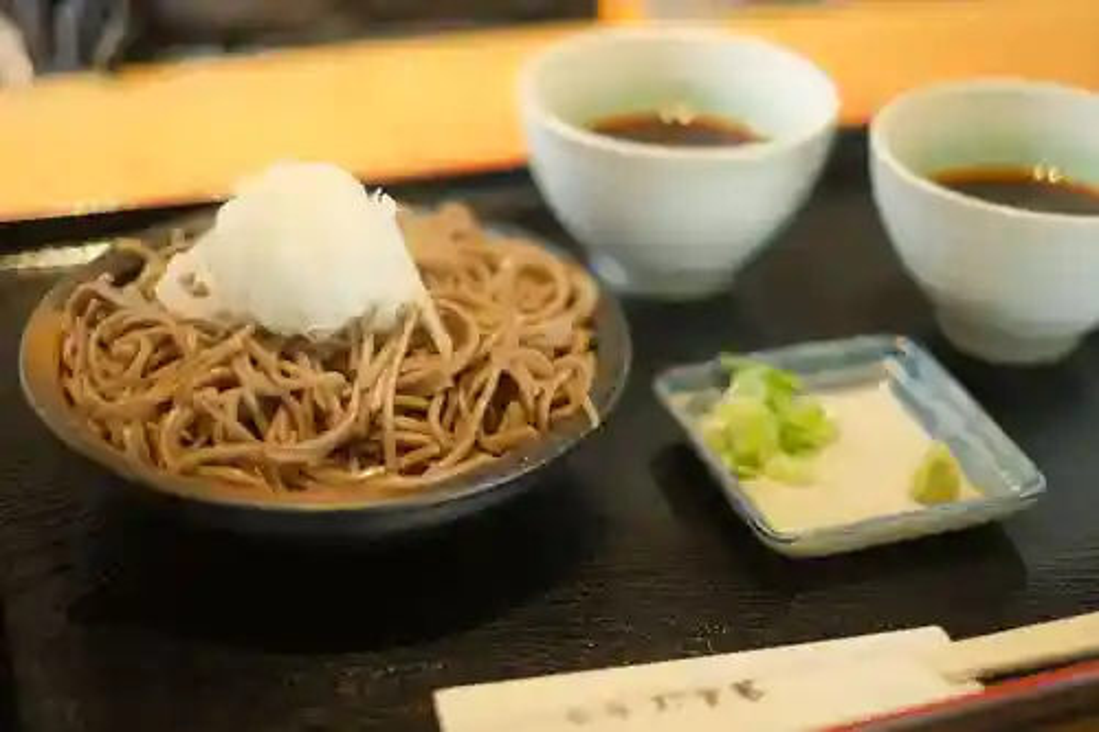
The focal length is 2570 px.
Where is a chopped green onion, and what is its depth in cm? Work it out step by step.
Pixel: (766, 423)
Edge pixels: (722, 366), (812, 471)
Size in the image = √((812 - 722)² + (471 - 366)²) = 138 px
Physical size ≈ 4.5 cm
Depth = focal length · physical size / size in the image = 2570 · 4.5 / 138 = 83.8 cm
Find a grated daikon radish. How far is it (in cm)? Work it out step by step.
Pixel: (297, 258)
Edge pixels: (168, 267), (407, 249)
Size in the image = √((407 - 168)² + (267 - 249)²) = 240 px
Physical size ≈ 7.3 cm
Depth = focal length · physical size / size in the image = 2570 · 7.3 / 240 = 78.2 cm
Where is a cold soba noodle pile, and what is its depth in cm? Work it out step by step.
Pixel: (330, 344)
Edge pixels: (62, 352), (590, 335)
Size in the image = √((590 - 62)² + (352 - 335)²) = 528 px
Physical size ≈ 16.1 cm
Depth = focal length · physical size / size in the image = 2570 · 16.1 / 528 = 78.4 cm
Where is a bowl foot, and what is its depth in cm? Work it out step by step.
Pixel: (1003, 341)
Edge pixels: (939, 326), (1071, 352)
Size in the image = √((1071 - 939)² + (352 - 326)²) = 135 px
Physical size ≈ 4.7 cm
Depth = focal length · physical size / size in the image = 2570 · 4.7 / 135 = 89.5 cm
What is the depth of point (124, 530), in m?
0.77
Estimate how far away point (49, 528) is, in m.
0.78
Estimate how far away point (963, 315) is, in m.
0.88
